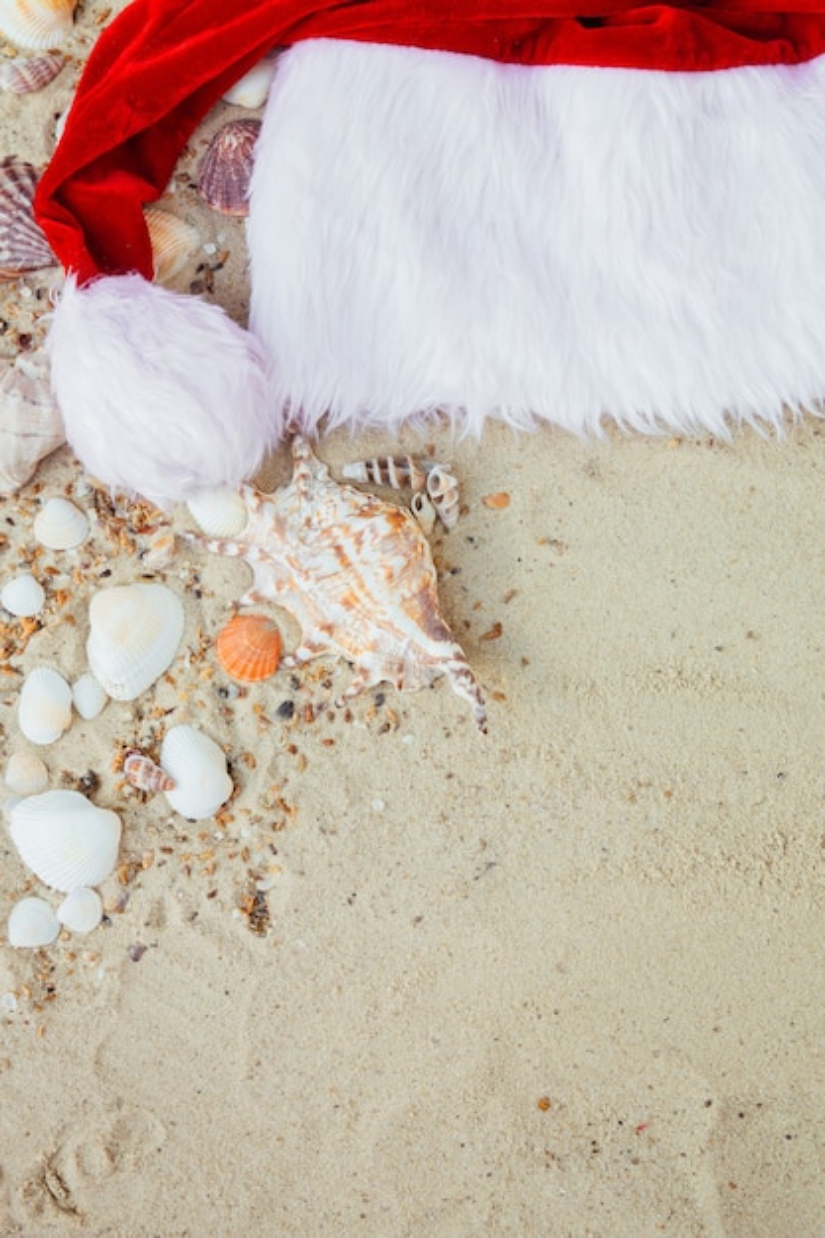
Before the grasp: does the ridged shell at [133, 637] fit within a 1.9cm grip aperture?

No.

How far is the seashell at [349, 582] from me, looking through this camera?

About 51.8cm.

